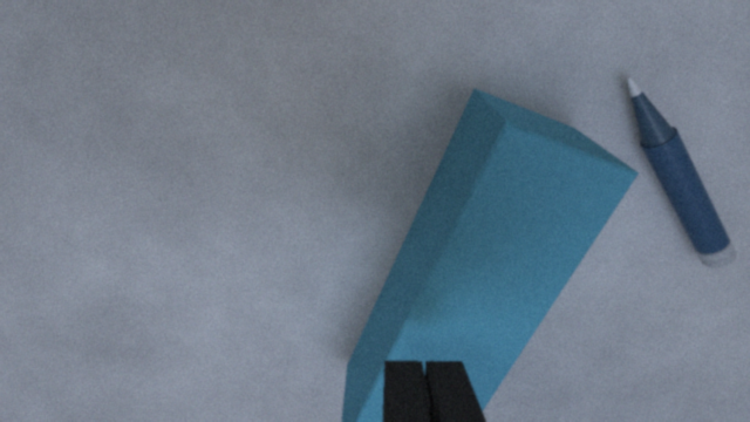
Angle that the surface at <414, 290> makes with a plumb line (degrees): 1
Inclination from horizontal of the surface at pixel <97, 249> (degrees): 0
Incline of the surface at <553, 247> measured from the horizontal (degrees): 0
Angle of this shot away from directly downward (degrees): 25
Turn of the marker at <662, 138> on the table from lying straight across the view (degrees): 54
